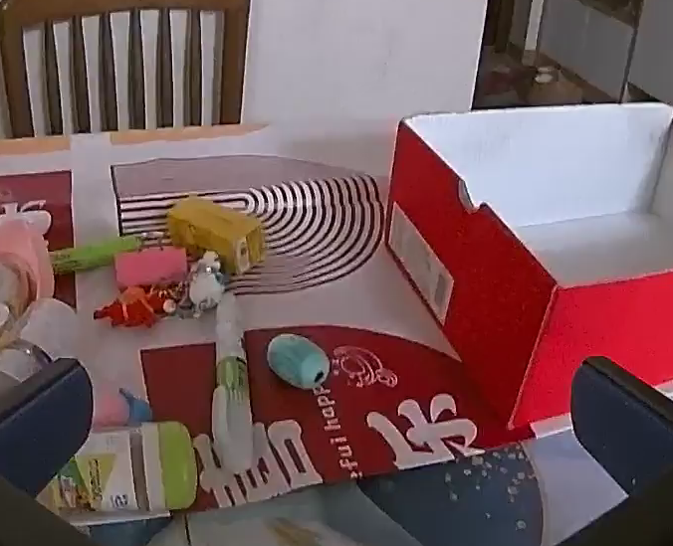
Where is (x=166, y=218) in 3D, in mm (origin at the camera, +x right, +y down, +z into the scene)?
(-135, -42, 582)

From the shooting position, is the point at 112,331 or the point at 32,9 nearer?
the point at 112,331

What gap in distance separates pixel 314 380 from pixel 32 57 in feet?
3.30

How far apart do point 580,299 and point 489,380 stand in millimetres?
94

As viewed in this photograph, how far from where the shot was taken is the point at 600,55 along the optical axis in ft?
9.35

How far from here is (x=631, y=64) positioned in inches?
105.78

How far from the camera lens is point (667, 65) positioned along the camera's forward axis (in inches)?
98.27

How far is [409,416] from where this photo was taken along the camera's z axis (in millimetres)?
439

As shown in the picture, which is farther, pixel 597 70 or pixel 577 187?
pixel 597 70

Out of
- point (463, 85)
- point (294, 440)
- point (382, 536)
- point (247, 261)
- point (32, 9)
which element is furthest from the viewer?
point (463, 85)

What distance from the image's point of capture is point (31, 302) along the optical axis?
1.527 feet

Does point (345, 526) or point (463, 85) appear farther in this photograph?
point (463, 85)

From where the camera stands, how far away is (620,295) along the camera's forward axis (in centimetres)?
39.0

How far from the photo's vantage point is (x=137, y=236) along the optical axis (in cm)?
56.6

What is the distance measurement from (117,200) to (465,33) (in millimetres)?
1130

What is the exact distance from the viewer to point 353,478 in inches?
15.65

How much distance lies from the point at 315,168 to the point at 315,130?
89 mm

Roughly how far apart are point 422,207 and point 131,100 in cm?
96.4

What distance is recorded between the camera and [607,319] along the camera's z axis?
400 mm

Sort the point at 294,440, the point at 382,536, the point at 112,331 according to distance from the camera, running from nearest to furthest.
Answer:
the point at 382,536 → the point at 294,440 → the point at 112,331

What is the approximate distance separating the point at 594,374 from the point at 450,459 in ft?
0.97

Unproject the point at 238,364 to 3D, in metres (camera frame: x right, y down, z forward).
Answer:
(-0.058, 0.055, 0.439)

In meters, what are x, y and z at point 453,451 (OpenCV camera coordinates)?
(0.067, 0.103, 0.417)
